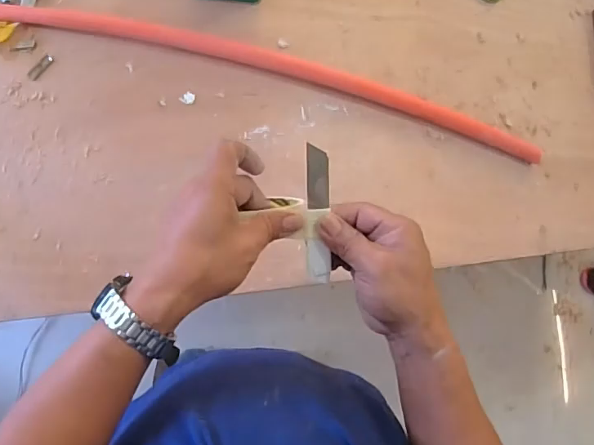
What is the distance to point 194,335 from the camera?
4.389 ft

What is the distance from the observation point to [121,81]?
631 mm

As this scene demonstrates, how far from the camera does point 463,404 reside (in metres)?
0.363

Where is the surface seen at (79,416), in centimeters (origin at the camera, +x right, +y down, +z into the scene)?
(-14.5, 12.7, 29.5)

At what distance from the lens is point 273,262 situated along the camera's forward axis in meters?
0.616

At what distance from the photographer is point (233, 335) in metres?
1.355

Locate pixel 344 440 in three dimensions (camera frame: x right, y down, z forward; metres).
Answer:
(0.034, 0.150, 0.325)

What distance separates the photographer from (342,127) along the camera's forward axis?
66.9 centimetres

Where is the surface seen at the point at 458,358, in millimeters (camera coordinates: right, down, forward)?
(129, 105, 375)

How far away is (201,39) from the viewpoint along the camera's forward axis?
662 millimetres

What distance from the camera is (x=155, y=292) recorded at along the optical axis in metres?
0.328

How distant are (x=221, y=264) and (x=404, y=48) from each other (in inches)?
20.43

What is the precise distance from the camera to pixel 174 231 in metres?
0.343
